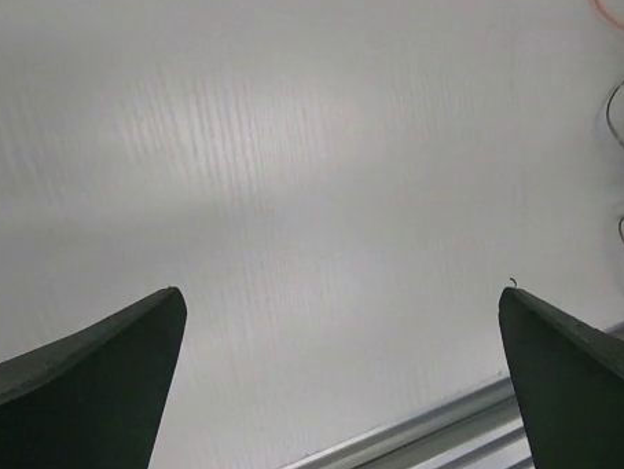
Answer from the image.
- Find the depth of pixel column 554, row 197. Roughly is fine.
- roughly 37 centimetres
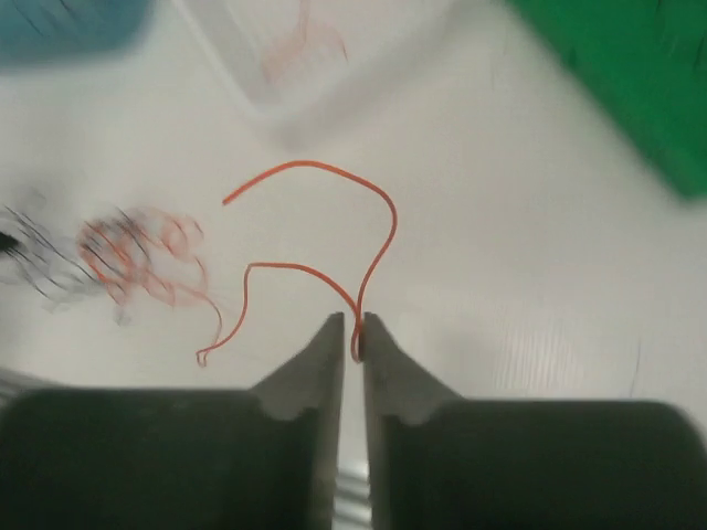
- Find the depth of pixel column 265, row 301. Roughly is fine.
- roughly 49 centimetres
